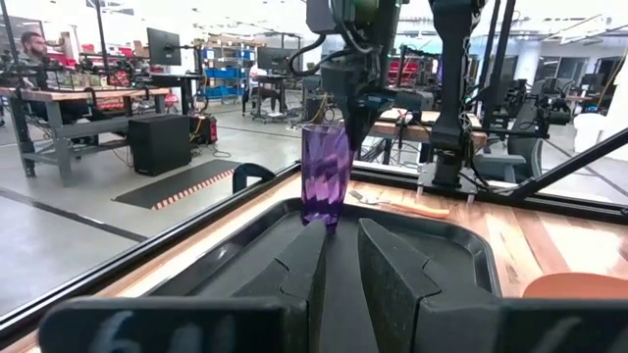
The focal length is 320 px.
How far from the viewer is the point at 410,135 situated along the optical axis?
174.4cm

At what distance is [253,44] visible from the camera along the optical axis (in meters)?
5.67

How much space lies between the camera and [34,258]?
1837mm

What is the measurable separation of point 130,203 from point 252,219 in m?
2.55

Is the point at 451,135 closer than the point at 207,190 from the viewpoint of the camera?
Yes

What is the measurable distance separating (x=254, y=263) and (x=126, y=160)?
13.155 ft

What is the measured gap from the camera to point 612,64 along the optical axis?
4.43m

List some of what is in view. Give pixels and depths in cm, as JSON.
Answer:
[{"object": "cup", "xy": [326, 184], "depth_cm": 49.0}, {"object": "tray floor", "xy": [461, 244], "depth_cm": 50.3}]

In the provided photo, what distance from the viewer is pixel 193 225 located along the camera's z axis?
20.05 inches

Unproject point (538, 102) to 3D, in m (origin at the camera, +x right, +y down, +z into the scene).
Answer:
(1.159, -0.402, 1.642)

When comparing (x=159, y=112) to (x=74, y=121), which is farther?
(x=159, y=112)

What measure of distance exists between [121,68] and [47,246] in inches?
86.61

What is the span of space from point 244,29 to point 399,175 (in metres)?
5.70

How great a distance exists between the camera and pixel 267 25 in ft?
18.29

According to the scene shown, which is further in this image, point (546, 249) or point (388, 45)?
point (546, 249)

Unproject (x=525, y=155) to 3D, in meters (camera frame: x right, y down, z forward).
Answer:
(1.173, -0.134, 1.765)

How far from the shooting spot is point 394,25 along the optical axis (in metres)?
0.40

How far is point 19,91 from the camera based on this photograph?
2.78 metres
